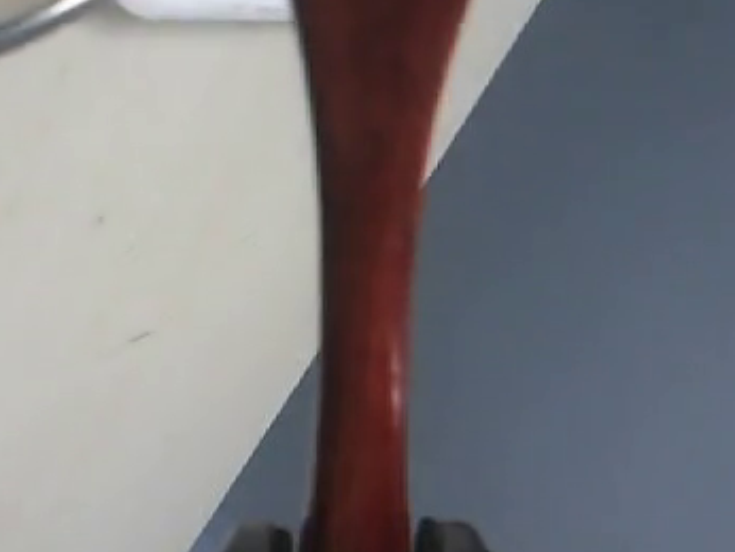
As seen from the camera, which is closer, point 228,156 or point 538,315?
point 228,156

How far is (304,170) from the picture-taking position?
1.223 ft

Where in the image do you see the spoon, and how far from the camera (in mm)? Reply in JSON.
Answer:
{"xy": [364, 279], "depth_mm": 89}

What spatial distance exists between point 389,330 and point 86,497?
37.5 cm

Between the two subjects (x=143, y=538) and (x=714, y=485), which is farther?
(x=714, y=485)

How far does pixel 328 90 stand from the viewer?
0.274ft

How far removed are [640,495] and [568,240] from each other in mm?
187

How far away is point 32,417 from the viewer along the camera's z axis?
1.132 feet

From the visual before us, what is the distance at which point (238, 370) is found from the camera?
0.470 metres

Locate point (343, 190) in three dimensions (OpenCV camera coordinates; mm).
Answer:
(-2, -7, 86)

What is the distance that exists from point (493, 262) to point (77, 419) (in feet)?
1.414

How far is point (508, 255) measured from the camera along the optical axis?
747 millimetres

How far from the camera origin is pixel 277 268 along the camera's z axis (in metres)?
0.420

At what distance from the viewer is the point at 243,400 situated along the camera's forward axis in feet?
1.670

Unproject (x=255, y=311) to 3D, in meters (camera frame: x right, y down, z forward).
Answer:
(-0.047, 0.015, 0.435)

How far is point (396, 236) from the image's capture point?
3.47 inches

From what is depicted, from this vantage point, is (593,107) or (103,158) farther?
(593,107)

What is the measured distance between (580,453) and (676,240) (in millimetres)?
168
